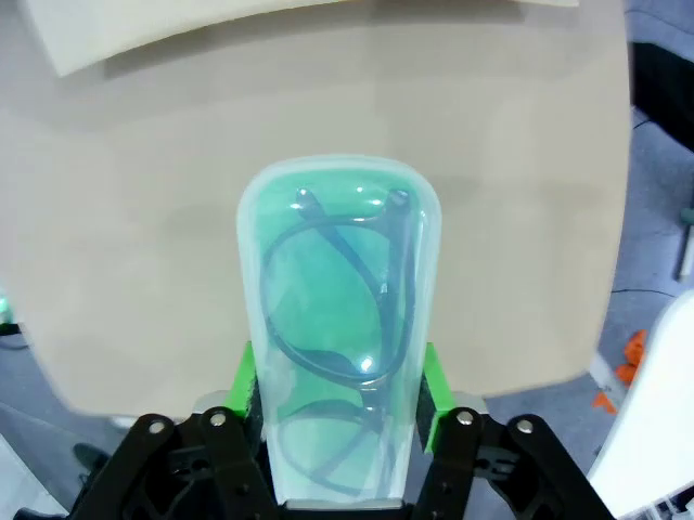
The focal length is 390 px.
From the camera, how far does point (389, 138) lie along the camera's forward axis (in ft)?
0.83

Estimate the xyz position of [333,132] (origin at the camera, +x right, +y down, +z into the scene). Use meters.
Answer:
(-0.010, -0.089, 0.250)

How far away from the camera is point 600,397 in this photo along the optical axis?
58.80 inches

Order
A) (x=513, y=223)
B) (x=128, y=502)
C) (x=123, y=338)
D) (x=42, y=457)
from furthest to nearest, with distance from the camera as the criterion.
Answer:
(x=42, y=457) > (x=123, y=338) > (x=513, y=223) > (x=128, y=502)

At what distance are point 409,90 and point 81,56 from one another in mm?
217

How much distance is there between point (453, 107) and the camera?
24.2 cm

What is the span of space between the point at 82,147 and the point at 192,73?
4.32 inches

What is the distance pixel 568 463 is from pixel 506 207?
224 mm

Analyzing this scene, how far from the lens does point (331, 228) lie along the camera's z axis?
114mm

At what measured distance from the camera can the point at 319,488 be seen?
0.14 metres

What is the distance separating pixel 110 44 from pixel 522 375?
17.08 inches

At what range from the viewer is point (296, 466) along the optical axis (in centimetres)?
13.3

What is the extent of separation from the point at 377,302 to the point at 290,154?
6.68 inches

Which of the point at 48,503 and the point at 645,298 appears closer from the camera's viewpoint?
the point at 645,298

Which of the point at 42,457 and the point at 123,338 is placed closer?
the point at 123,338

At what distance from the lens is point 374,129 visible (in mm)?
249

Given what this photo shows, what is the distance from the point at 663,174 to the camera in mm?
1083

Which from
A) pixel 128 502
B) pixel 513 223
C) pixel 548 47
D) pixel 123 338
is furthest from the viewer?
pixel 123 338

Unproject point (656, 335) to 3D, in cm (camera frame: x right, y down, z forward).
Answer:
(36.4, 8.0, 35.6)

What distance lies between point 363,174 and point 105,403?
41.6 centimetres

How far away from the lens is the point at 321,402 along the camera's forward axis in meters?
0.13

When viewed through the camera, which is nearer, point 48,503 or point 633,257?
point 633,257

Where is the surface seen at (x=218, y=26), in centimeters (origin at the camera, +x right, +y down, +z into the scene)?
(-8.5, -15.8, 21.4)
